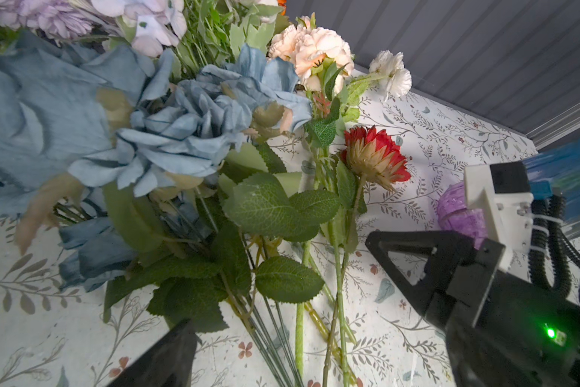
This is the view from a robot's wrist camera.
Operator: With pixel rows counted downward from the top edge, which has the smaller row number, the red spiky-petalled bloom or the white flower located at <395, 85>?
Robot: The white flower
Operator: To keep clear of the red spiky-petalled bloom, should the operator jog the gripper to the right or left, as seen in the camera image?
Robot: Left
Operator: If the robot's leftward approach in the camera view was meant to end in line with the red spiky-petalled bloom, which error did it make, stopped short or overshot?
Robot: Overshot
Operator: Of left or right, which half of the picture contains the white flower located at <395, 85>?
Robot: Right
